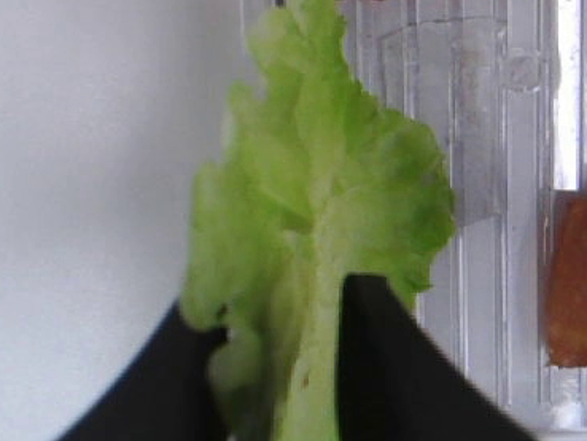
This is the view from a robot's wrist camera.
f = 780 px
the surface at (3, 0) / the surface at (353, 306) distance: 4.4 in
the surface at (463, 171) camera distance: 7.6 in
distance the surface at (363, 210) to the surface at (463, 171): 1.3 in
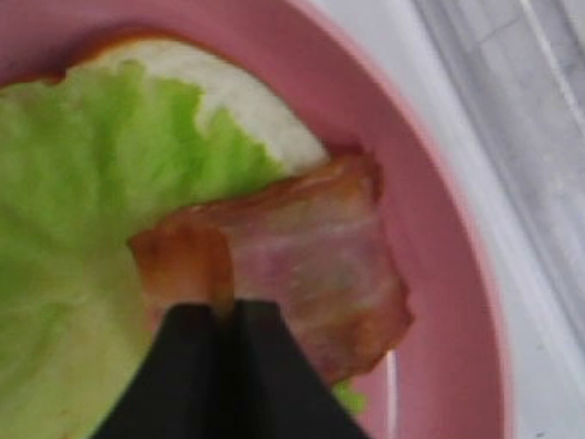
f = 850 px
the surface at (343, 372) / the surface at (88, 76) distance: 3.2 in
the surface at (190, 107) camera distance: 7.0 in
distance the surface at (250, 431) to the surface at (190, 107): 3.9 in
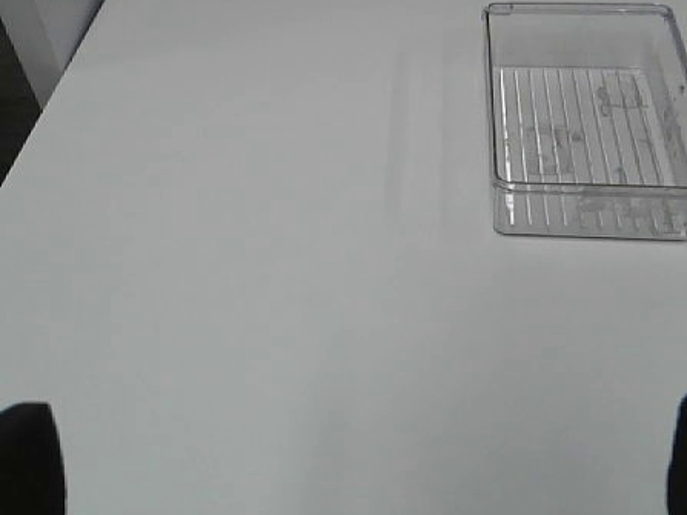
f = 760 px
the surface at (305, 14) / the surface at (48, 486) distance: 22.5 in
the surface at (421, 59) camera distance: 23.3 in
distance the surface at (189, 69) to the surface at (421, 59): 7.1 in
